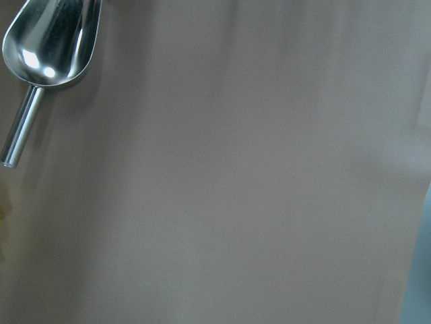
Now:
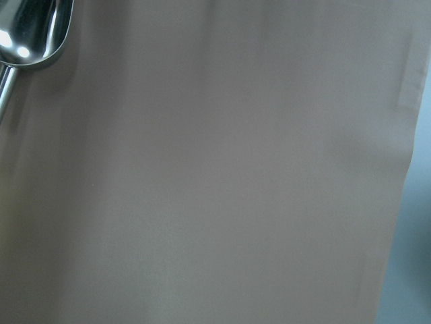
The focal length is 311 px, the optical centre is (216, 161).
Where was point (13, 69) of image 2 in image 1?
[39, 89]
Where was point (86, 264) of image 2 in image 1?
[104, 280]
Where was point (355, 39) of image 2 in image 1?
[374, 60]
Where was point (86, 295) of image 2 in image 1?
[103, 311]
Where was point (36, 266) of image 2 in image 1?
[55, 281]
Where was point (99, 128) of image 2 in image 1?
[120, 146]
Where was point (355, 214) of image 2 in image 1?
[373, 235]
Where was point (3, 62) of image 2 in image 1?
[30, 82]
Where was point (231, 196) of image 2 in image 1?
[248, 215]
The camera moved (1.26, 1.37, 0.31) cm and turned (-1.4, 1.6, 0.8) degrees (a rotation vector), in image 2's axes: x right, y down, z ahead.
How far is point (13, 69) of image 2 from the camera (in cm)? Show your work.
Match in image 1: (39, 89)
Lens distortion: small
Corrected for the turn = (39, 89) rotated by (1.4, -1.6, -0.8) degrees = (25, 82)
Shift in y = 82 − 69 = 13 px
Pixels from centre = 82 − 161 = -79 px
Depth = (focal length × move down − pixels from centre × move ahead) ÷ shift = (311 × 1.37 − (-79) × 0.31) ÷ 13 = (426.07 − (-24.49)) ÷ 13 = 450.56 ÷ 13 = 34.7 cm
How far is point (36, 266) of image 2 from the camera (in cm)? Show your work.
Match in image 1: (55, 281)
Lens distortion: small
Corrected for the turn = (55, 281) rotated by (1.4, -1.6, -0.8) degrees = (47, 276)
Shift in x = 47 − 36 = 11 px
Pixels from centre = 47 − 216 = -169 px
Depth = (focal length × move right − pixels from centre × move ahead) ÷ shift = (311 × 1.26 − (-169) × 0.31) ÷ 11 = (391.86 − (-52.39)) ÷ 11 = 444.25 ÷ 11 = 40.4 cm
